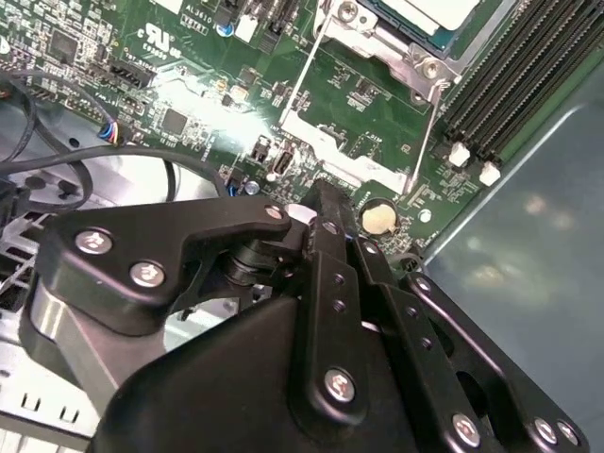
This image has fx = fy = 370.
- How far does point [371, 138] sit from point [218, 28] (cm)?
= 9.1
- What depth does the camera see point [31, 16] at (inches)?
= 6.6
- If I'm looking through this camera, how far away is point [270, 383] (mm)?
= 65
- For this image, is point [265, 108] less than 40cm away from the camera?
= yep
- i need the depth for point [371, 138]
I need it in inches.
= 7.7
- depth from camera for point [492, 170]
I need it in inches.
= 7.3
